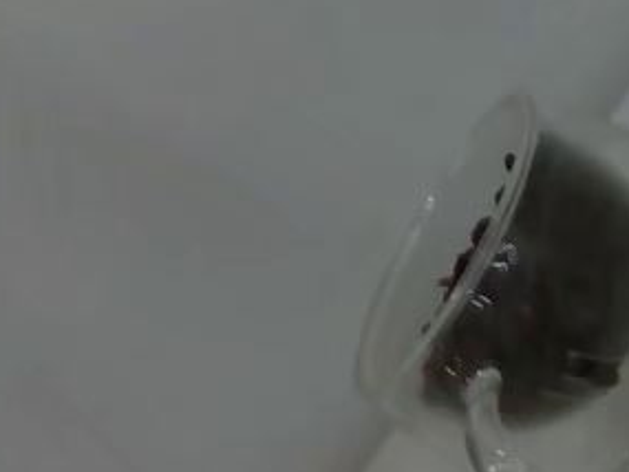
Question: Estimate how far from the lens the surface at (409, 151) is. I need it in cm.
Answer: 53.6 cm.

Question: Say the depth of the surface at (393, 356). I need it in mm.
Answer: 342 mm.

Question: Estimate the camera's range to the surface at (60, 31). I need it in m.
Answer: 0.528 m.

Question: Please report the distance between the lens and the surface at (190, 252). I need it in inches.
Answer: 21.9 in.

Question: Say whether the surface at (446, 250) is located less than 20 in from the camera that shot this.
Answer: Yes.

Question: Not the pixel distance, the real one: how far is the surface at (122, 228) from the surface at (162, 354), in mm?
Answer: 58 mm.

